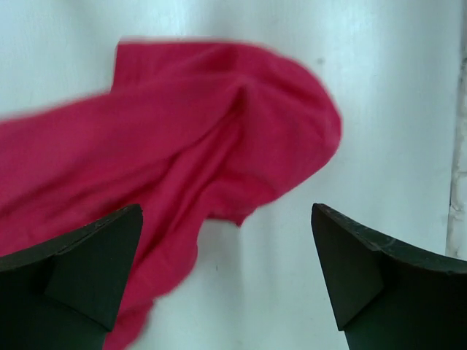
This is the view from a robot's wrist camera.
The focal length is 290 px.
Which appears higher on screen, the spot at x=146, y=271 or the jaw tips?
The jaw tips
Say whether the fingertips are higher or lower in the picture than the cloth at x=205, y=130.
Lower
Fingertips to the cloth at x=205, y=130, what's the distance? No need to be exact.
Around 90 millimeters
